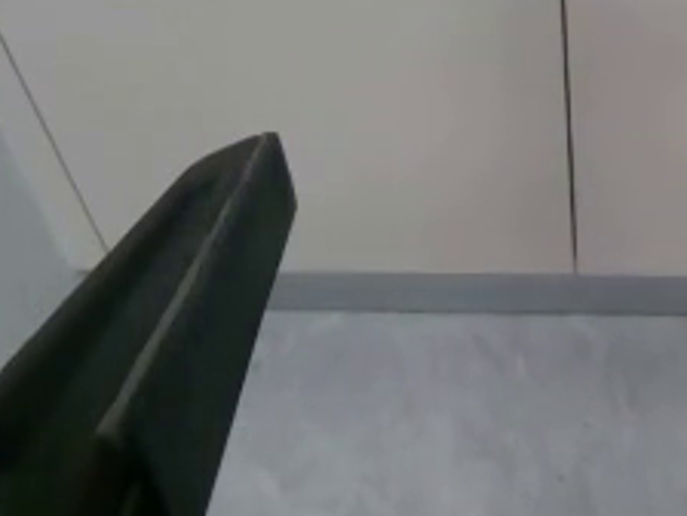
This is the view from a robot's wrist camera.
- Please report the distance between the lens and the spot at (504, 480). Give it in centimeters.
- It's about 87.8 cm away.
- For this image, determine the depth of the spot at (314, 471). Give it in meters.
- Roughly 0.928 m.
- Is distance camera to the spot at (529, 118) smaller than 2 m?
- yes
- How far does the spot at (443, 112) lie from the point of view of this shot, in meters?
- It's 0.767 m away.
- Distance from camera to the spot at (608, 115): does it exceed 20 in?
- yes
